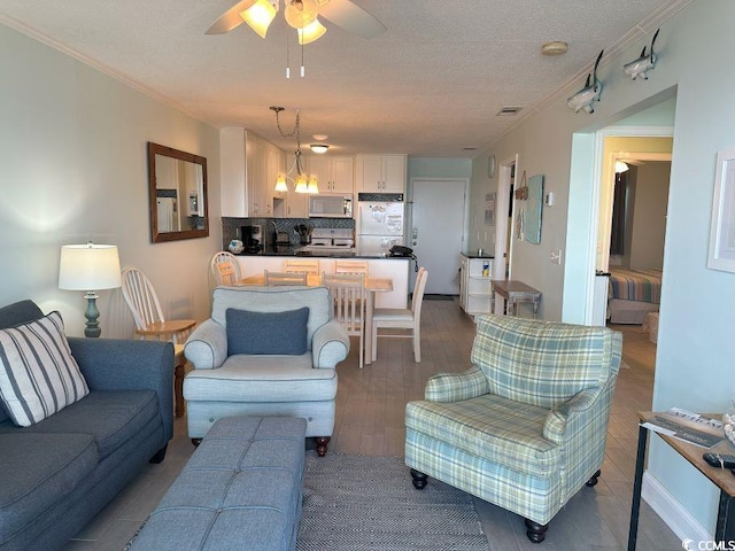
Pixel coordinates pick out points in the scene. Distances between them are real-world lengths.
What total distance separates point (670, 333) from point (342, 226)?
6.46m

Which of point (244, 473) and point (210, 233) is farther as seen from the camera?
point (210, 233)

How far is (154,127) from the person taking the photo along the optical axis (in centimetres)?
430

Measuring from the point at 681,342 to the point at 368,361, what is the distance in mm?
2733

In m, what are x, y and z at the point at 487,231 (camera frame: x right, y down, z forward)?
(1.70, -0.63, 6.83)

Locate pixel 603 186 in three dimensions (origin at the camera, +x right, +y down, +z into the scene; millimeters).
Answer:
(2657, -1002, 5418)

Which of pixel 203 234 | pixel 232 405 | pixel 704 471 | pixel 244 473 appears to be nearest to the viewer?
pixel 704 471

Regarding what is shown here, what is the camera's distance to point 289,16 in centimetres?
181

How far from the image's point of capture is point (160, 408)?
253cm

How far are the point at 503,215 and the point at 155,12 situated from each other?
466 centimetres

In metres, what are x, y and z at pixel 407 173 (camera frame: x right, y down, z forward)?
(0.68, -1.73, 8.21)

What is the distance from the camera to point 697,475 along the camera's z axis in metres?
2.00

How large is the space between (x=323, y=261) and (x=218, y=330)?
8.17ft

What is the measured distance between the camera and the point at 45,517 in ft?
5.46

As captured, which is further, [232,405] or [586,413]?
[232,405]

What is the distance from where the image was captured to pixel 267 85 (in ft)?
12.6

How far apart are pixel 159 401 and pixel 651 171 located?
7701 mm

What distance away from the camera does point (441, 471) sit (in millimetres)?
2225

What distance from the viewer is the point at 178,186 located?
4777mm

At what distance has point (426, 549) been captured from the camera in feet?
6.45

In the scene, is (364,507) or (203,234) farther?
(203,234)

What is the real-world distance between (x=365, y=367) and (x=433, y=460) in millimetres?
2129

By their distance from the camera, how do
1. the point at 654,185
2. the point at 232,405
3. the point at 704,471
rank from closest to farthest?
the point at 704,471 < the point at 232,405 < the point at 654,185
